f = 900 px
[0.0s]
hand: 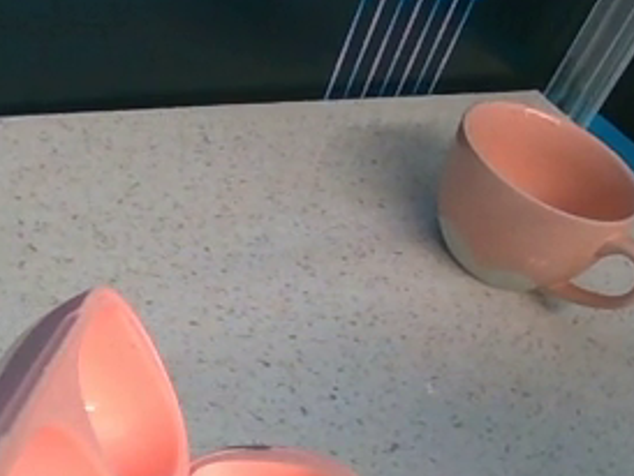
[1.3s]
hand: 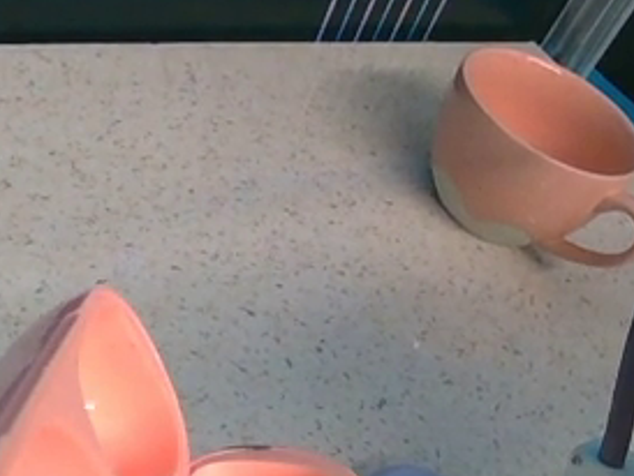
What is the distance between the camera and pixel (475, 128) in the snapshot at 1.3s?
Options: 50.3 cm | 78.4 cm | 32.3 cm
50.3 cm

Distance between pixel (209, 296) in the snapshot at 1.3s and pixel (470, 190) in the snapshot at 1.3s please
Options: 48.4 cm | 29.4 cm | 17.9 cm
17.9 cm

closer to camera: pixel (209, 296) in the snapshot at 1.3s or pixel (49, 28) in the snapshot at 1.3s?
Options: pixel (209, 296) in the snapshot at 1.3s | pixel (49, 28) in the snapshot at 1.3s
pixel (209, 296) in the snapshot at 1.3s

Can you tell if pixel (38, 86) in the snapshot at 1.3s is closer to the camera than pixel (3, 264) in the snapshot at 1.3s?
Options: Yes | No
No

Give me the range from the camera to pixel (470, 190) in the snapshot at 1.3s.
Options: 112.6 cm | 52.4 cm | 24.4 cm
52.4 cm

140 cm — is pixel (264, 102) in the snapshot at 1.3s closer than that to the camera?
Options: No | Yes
Yes

